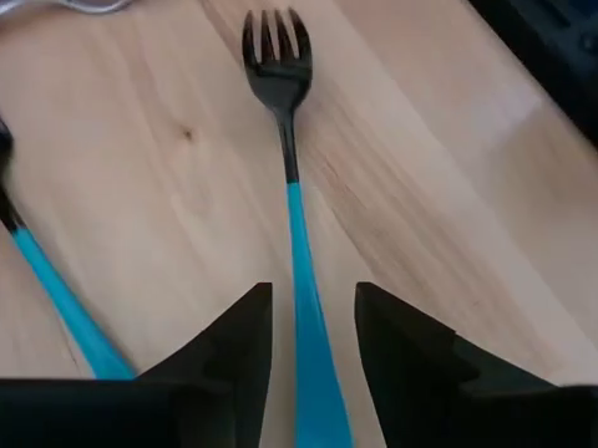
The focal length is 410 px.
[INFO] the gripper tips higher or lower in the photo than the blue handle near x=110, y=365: higher
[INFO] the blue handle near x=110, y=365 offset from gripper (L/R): 59 mm left
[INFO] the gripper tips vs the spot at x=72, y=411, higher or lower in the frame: higher
